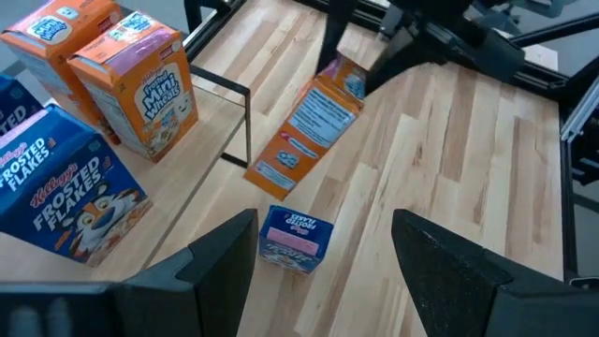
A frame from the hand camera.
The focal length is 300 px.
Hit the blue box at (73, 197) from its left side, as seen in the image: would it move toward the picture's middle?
Yes
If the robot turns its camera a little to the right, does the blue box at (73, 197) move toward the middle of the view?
No
